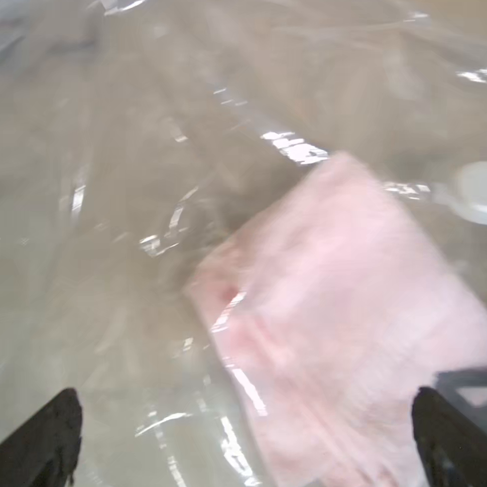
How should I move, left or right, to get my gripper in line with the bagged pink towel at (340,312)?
In this image, the bagged pink towel at (340,312) sits on the gripper's right.

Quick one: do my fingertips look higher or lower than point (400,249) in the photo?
The fingertips are lower in the photo.

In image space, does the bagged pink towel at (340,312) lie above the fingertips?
Yes.

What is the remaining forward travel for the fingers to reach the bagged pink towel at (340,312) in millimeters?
Along the gripper's pointing direction, the bagged pink towel at (340,312) lies ahead of the fingertips by 119 mm.

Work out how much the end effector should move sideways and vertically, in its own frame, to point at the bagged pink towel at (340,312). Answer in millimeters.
In gripper coordinates, pointing the fingers straight at the bagged pink towel at (340,312) calls for a shift of 62 mm right and 73 mm down.

